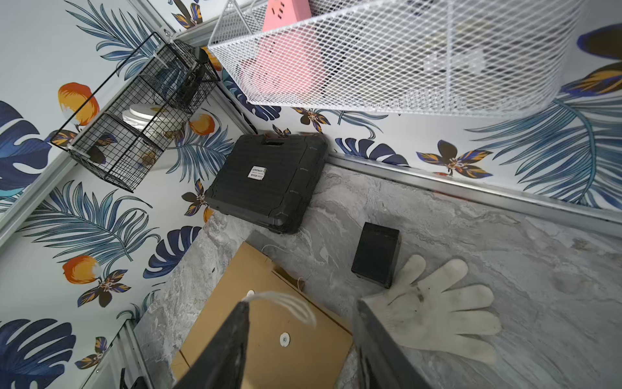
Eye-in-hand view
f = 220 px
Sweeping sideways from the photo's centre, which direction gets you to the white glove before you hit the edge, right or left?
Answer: right
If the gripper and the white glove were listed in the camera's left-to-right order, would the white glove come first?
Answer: no
